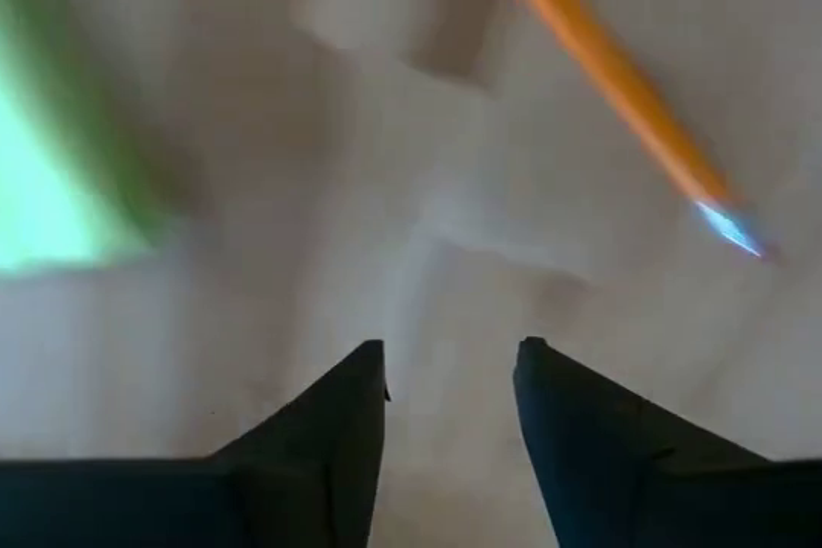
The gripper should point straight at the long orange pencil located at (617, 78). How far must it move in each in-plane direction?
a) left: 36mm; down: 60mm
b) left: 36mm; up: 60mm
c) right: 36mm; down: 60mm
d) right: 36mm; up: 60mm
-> d) right: 36mm; up: 60mm
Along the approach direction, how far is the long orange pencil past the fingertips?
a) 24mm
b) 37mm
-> a) 24mm
